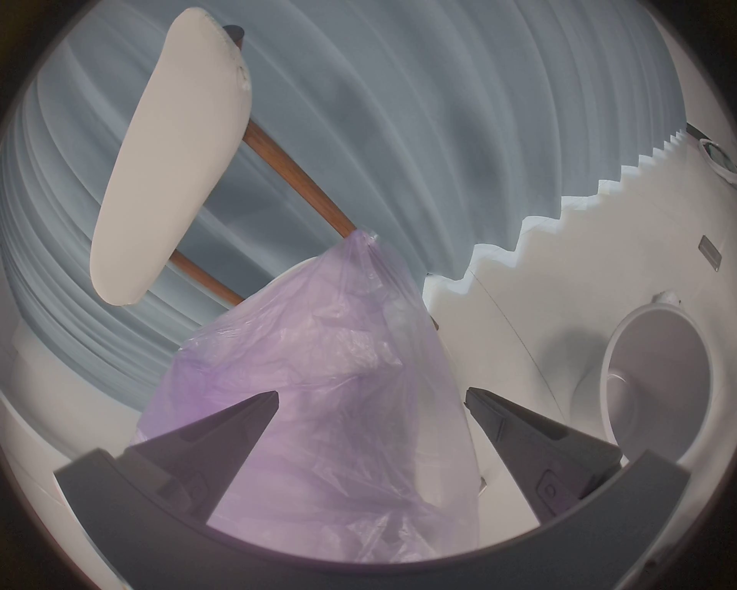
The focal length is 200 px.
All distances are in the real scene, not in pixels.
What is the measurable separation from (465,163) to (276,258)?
0.493 metres

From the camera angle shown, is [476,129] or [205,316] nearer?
[476,129]

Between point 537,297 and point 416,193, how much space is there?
429 mm

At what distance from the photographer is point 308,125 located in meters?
0.290

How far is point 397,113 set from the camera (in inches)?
10.89

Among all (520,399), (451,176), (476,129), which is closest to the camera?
(476,129)

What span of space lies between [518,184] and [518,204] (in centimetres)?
6.3

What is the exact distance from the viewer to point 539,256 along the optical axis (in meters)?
0.493

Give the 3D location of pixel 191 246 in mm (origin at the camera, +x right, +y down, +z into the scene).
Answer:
(-411, -115, 360)

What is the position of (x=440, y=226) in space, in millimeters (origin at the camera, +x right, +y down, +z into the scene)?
(167, -159, 431)

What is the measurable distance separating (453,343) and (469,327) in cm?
6.6

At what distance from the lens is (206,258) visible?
0.389 m

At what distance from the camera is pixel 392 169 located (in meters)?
0.346

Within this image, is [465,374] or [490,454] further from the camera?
[465,374]

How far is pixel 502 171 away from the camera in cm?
33.8

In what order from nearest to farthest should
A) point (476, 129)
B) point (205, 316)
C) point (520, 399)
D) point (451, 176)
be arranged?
point (476, 129)
point (520, 399)
point (451, 176)
point (205, 316)

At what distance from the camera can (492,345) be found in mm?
455

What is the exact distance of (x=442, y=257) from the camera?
1.649ft

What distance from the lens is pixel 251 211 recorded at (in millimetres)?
380

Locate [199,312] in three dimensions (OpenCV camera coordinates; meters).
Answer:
(-0.517, 0.051, 0.496)

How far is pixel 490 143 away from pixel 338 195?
0.335 meters

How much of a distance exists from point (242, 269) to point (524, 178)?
79.1cm

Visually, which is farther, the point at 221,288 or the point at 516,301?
the point at 516,301
